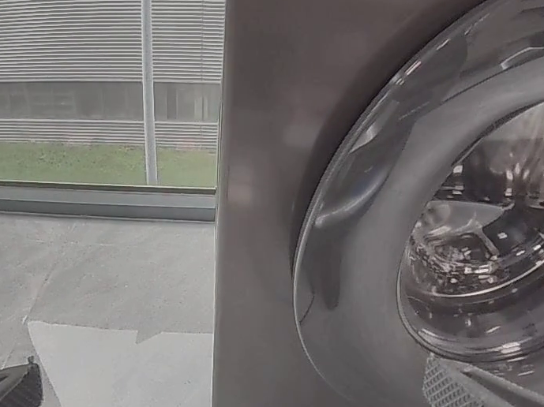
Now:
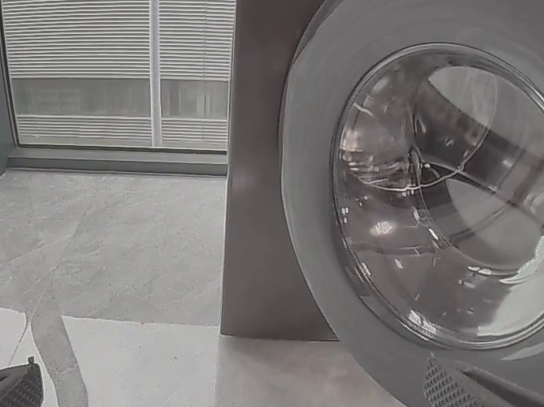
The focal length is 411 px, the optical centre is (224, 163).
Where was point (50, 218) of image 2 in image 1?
[6, 282]
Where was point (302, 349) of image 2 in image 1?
out of view
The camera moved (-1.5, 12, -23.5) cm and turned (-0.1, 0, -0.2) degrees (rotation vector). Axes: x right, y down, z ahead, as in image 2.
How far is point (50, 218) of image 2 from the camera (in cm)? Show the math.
In image 1: (6, 282)
Lens distortion: too large to triangulate
Depth by eye ≈ 111.0 cm
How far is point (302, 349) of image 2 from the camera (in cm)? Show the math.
In image 1: out of view, so can't triangulate
Depth by eye ≈ 75.1 cm
